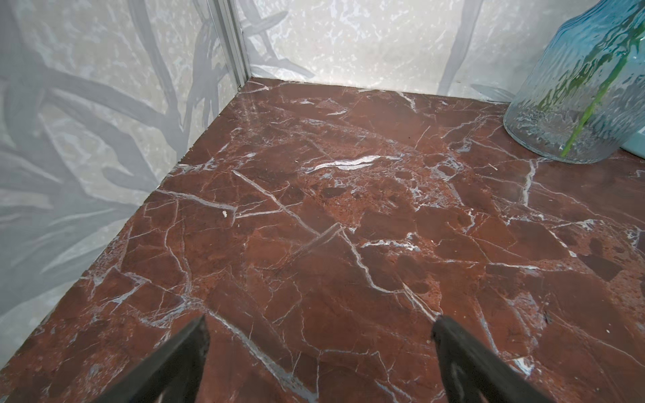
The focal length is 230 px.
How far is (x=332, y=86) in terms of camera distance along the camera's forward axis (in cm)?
40.7

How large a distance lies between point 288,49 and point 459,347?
18.85 inches

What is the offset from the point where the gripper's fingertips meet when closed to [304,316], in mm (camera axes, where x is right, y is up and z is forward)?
(-14, -38, 88)

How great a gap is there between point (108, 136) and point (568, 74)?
0.521 metres

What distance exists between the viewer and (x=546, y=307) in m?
0.184

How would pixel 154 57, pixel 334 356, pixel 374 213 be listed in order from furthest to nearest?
pixel 154 57
pixel 374 213
pixel 334 356

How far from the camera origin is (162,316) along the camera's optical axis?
0.185 m

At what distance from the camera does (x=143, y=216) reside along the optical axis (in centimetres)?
24.4

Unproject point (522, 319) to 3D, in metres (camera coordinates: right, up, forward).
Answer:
(0.160, -0.089, 0.179)

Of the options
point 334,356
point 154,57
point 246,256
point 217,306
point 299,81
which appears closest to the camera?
point 334,356

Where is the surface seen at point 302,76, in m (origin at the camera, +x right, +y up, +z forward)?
(-0.038, 0.231, 0.452)

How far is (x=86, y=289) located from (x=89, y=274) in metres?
0.014

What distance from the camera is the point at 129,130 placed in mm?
282

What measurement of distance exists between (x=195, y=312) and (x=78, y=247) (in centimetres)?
17.7

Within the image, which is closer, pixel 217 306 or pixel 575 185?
pixel 217 306

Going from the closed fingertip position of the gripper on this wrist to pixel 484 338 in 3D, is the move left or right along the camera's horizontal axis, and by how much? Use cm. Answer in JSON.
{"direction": "right", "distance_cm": 12.5}

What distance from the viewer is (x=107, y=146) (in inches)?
10.28

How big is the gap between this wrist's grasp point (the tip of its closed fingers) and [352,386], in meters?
0.095

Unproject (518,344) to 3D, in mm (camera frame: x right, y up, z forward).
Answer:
(149, -101, 169)

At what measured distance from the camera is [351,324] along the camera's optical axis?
0.179m

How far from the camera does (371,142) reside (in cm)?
31.2

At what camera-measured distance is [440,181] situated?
10.50 inches

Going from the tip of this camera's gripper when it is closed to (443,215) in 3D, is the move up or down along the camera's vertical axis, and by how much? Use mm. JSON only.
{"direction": "up", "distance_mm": 35}

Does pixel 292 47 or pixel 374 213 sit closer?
pixel 374 213

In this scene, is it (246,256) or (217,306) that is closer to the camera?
(217,306)

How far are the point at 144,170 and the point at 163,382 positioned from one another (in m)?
0.320

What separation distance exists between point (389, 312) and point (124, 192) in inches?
13.20
